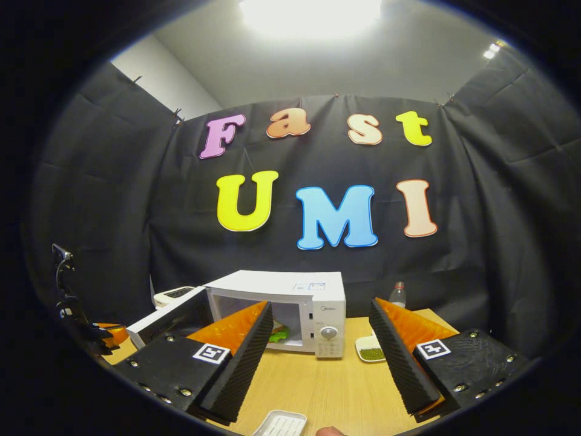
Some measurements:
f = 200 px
The range from the camera to the surface at column 299, row 75 is 166 cm.
The distance separating the surface at column 474, row 180 and the surface at column 287, row 211 is roughly 96 cm.
In terms of distance to the camera, between the surface at column 376, row 356 and the surface at column 345, row 157 the larger belongs to the surface at column 345, row 157.
